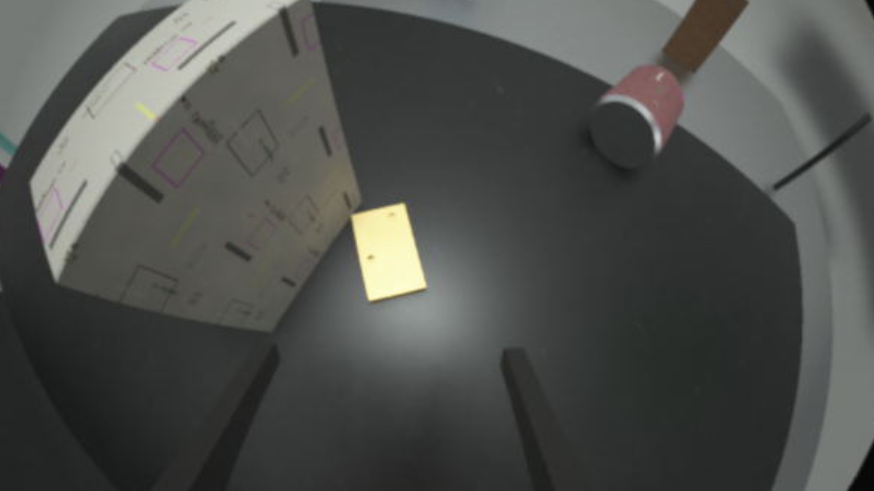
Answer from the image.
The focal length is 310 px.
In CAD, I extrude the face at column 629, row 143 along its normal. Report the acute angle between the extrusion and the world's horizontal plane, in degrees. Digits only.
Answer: 0
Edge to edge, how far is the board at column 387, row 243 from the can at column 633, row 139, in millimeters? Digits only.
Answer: 188
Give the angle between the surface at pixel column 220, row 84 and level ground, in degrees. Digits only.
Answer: 90
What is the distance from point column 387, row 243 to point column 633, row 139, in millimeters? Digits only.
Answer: 224
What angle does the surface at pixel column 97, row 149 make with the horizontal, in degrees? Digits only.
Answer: 0
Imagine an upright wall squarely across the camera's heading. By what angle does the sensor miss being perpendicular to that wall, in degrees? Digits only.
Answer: 18
